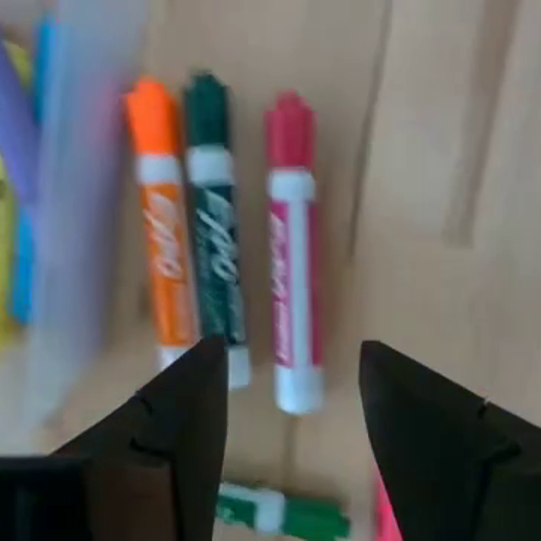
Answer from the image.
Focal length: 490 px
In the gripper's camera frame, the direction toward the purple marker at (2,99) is up.
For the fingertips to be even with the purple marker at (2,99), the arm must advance 8cm.
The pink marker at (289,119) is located 10cm from the end effector's fingertips.
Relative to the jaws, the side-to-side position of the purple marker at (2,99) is 10cm to the left.
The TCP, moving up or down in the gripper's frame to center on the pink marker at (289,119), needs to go 5cm up.
